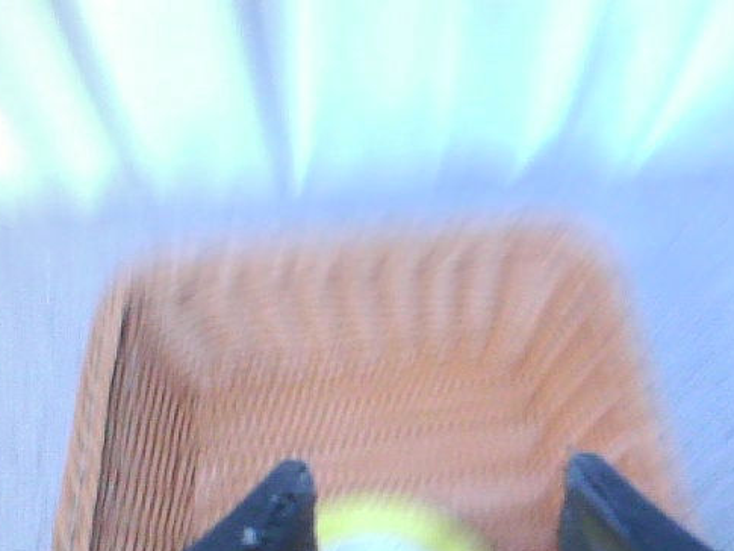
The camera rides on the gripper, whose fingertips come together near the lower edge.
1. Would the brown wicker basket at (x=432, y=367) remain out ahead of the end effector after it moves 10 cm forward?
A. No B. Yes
B. Yes
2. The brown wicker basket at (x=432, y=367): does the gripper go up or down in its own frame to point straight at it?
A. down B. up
A. down
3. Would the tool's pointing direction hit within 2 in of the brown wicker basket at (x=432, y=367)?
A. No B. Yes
A. No
